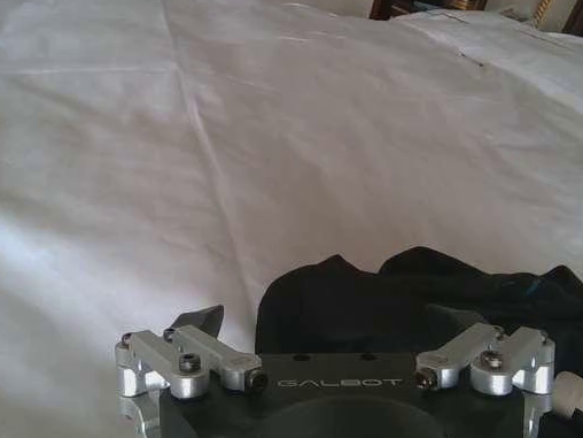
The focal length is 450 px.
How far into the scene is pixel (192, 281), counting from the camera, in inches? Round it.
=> 10 inches
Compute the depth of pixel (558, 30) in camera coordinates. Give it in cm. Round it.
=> 198 centimeters
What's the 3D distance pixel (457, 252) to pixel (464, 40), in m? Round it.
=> 1.10 meters
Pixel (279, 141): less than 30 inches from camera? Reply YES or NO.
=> YES
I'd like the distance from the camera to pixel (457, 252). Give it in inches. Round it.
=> 15 inches
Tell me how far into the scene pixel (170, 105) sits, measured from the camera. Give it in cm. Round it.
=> 46 centimeters
